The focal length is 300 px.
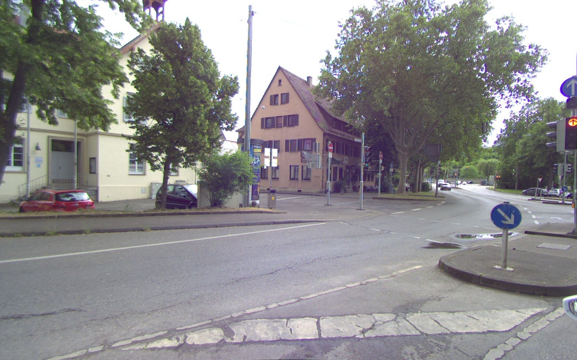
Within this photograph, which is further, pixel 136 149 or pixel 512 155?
pixel 512 155

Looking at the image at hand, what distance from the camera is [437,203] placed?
2059cm

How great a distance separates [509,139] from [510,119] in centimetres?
470

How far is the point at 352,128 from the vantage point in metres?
42.1

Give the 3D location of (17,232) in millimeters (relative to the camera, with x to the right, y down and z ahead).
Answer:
(-6363, 1119, 6887)

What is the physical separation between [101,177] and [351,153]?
94.3ft

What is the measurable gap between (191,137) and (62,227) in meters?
4.24

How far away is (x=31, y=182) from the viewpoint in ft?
64.2

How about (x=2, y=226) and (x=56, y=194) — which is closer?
(x=2, y=226)

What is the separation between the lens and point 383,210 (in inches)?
595

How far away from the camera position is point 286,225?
31.1 ft

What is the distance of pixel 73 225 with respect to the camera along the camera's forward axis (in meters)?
7.65

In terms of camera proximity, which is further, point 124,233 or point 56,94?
point 56,94

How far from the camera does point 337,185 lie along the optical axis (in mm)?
34740

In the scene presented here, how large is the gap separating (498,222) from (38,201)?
1591cm

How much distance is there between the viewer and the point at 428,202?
2189cm

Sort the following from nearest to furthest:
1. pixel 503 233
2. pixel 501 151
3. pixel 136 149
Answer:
pixel 503 233 → pixel 136 149 → pixel 501 151

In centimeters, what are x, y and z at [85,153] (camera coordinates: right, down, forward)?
(-1517, -205, 2183)

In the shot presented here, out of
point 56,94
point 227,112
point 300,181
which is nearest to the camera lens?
point 227,112

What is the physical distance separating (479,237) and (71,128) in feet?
82.3

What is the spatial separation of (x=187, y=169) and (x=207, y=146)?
14.8 metres

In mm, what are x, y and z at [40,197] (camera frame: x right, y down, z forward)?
(-10771, 635, 12727)

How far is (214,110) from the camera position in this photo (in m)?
11.2
